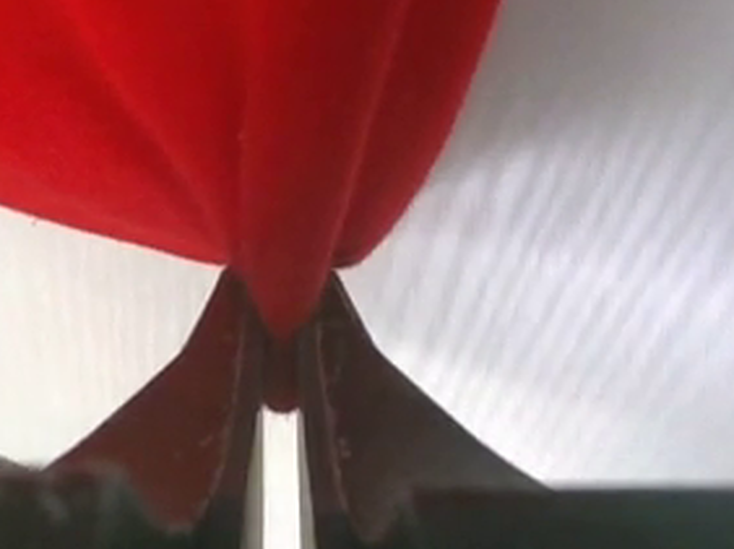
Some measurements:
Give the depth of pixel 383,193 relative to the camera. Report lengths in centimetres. 14.7 cm
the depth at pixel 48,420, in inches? 9.0 in
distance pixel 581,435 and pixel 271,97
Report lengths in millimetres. 80 mm
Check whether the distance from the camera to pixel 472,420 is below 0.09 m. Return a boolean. false
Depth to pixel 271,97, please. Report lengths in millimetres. 141 mm
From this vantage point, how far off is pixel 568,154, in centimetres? 14.1 cm
